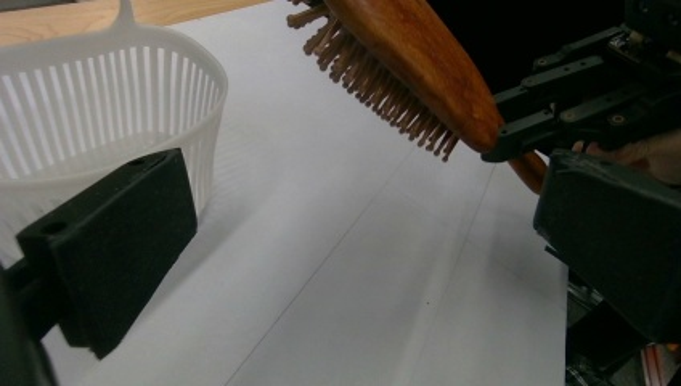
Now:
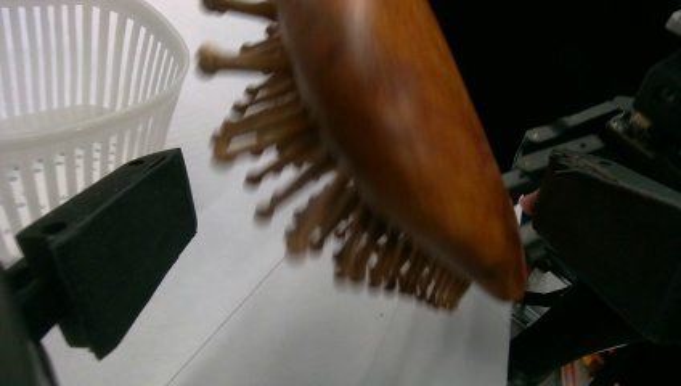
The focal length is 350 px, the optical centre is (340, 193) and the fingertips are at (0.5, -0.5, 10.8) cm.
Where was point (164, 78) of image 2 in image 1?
[207, 101]
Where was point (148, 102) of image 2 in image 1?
[196, 125]
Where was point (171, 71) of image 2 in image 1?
[212, 94]
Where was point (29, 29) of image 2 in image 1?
[96, 72]
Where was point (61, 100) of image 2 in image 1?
[125, 130]
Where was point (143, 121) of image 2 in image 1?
[194, 142]
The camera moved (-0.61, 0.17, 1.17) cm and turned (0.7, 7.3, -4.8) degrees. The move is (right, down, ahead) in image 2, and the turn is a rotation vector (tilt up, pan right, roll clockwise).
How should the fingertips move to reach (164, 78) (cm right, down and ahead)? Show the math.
In image 1: (207, 101)
Lens distortion: small
With the camera's turn undone = (207, 101) rotated by (-0.7, -7.3, 4.8) degrees = (162, 87)
Disparity in y = 87 - 78 = 9 px, too small to triangulate
Estimated depth ≈ 20.2 cm
Right of the camera ≈ -10.3 cm
Down from the camera ≈ -6.7 cm
From the fingertips = (right, down, depth) - fingertips = (-10.3, -6.7, 20.2) - (0.5, -0.5, 10.8) = (-10.8, -6.2, 9.4) cm
If I closed now, would that point be between the fingertips? no
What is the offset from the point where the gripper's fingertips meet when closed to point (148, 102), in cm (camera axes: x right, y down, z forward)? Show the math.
In image 1: (196, 125)
Lens distortion: small
With the camera's turn undone = (196, 125) rotated by (-0.7, -7.3, 4.8) degrees = (148, 111)
Disparity in y = 111 - 102 = 9 px, too small to triangulate
Estimated depth ≈ 15.2 cm
Right of the camera = (x - centre x) * depth / focal length = (148 - 340) * 15.2 / 350 = -8.3 cm
Down from the camera = (y - centre y) * depth / focal length = (102 - 193) * 15.2 / 350 = -4.0 cm
From the fingertips = (right, down, depth) - fingertips = (-8.3, -4.0, 15.2) - (0.5, -0.5, 10.8) = (-8.8, -3.5, 4.4) cm
If I closed now, would that point be between the fingertips? no
